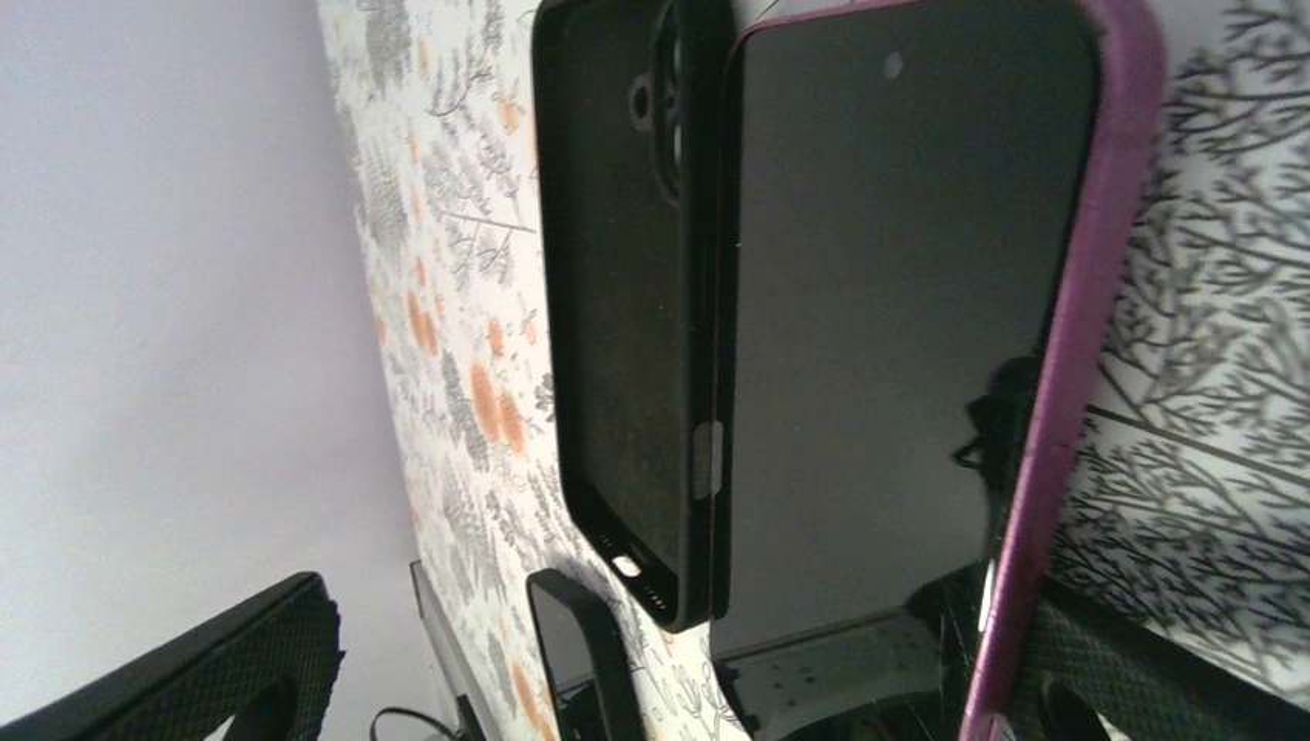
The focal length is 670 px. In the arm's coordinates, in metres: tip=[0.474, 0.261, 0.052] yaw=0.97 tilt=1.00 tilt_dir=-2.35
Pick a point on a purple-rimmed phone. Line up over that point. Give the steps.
Purple-rimmed phone: at (896, 309)
Spot straight below the gripper: (841, 542)
Error right in the picture ≈ 0.010 m
Error up in the picture ≈ 0.042 m
Picture right, in the arm's axes = (cos(yaw), sin(yaw)) = (cos(0.97), sin(0.97)) = (0.565, 0.825)
Picture up, in the arm's axes = (-sin(yaw), cos(yaw)) = (-0.825, 0.565)
Move = error right × picture right + error up × picture up = 0.010 × (0.565, 0.825) + 0.042 × (-0.825, 0.565) = (-0.029, 0.032) m
Goal = tip + move = (0.474, 0.261) + (-0.029, 0.032) = (0.445, 0.293) m
Distance to move = √((-0.029)² + 0.032²) = 0.043 m
Already lined up (within 0.02 m)? 0.043 ≥ 0.02, so no
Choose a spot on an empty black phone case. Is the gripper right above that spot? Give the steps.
Empty black phone case: at (618, 309)
Spot straight below the gripper: (841, 542)
Error right in the picture ≈ -0.081 m
Error up in the picture ≈ 0.027 m
Picture right, in the arm's axes = (cos(yaw), sin(yaw)) = (cos(0.97), sin(0.97)) = (0.565, 0.825)
Picture up, in the arm's axes = (-sin(yaw), cos(yaw)) = (-0.825, 0.565)
Move = error right × picture right + error up × picture up = -0.081 × (0.565, 0.825) + 0.027 × (-0.825, 0.565) = (-0.068, -0.052) m
Goal = tip + move = (0.474, 0.261) + (-0.068, -0.052) = (0.406, 0.209) m
Distance to move = √((-0.068)² + (-0.052)²) = 0.086 m
Lined up (within 0.02 m)? 0.086 ≥ 0.02, so no
